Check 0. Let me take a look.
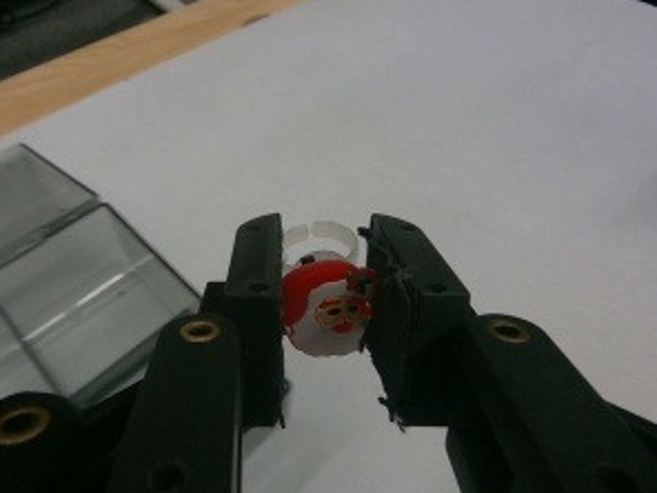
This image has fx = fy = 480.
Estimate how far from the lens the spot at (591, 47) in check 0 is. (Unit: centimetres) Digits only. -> 40.6
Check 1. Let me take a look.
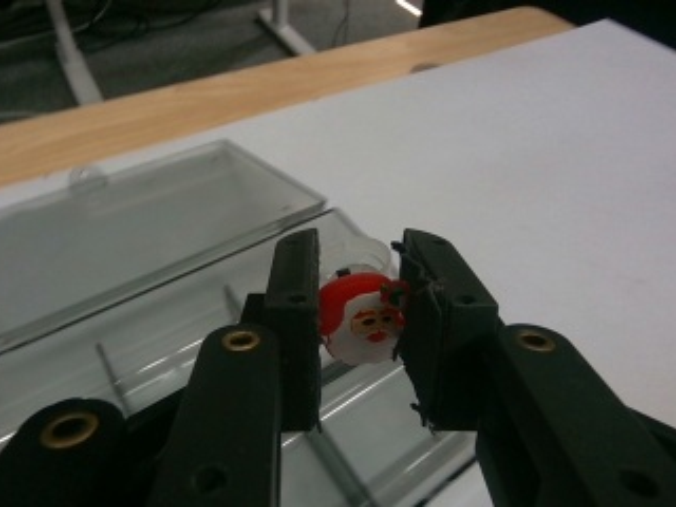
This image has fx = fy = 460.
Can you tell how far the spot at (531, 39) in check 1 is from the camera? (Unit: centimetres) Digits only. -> 51.6
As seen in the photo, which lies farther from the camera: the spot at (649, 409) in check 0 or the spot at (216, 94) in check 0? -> spot at (216, 94) in check 0
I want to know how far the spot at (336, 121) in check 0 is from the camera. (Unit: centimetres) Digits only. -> 32.8
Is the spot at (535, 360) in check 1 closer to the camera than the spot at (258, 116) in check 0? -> Yes.
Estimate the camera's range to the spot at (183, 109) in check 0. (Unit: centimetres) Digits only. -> 32.4
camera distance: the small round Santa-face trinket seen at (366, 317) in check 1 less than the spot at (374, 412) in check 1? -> Yes.
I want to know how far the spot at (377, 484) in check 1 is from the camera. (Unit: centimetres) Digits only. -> 18.7
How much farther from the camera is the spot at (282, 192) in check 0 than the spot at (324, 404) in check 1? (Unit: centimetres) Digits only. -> 7.8
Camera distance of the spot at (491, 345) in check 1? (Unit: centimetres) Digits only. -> 7.3
